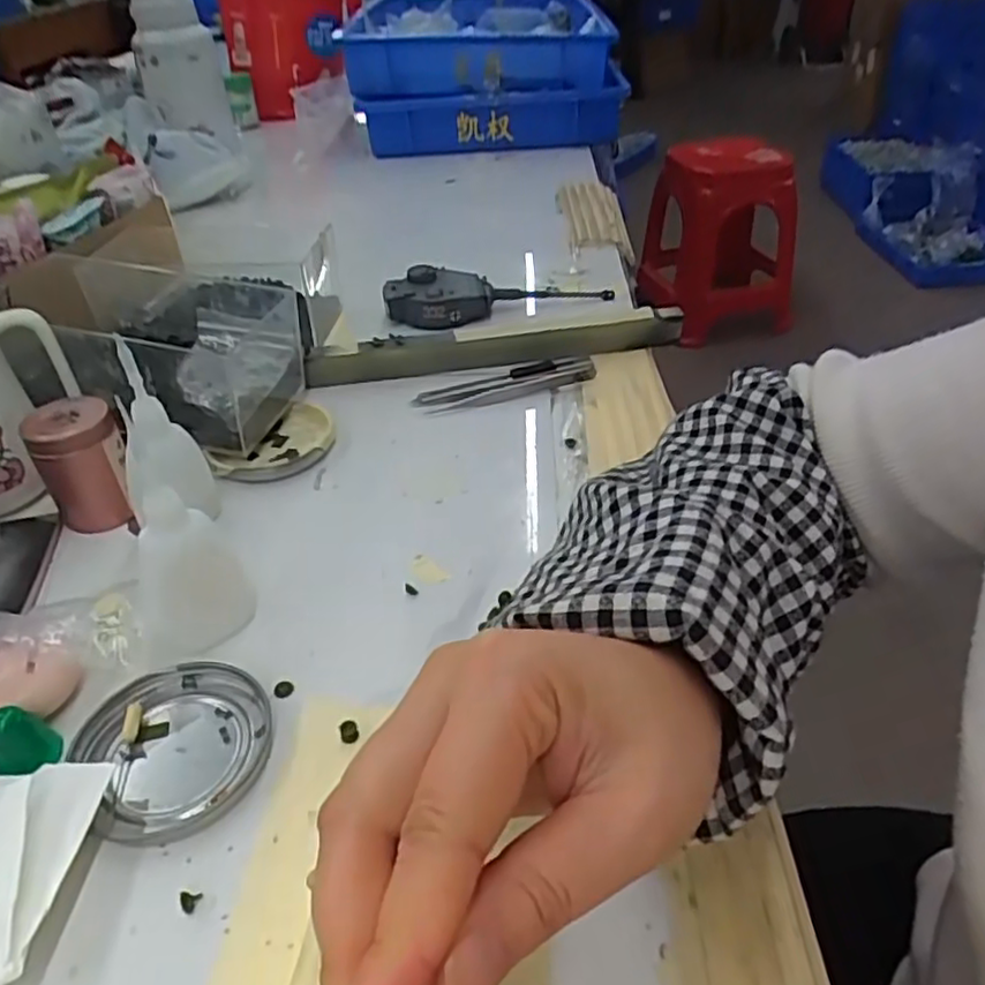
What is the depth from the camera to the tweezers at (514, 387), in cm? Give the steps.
Edges: (413, 407), (593, 363)
True size across the line of sight ≈ 13.1 cm
Size in the image = √((593 − 413)² + (407 − 363)²) = 185 px
Focal length ≈ 750 px
Distance = focal length × true size ÷ size in the image = 750 × 13.1 ÷ 185 = 53.1 cm
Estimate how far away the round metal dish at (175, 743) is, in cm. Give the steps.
Edges: (67, 752), (270, 752)
True size across the line of sight ≈ 8.4 cm
Size in the image = 270 − 67 = 203 px
Distance = focal length × true size ÷ size in the image = 750 × 8.4 ÷ 203 = 31.0 cm
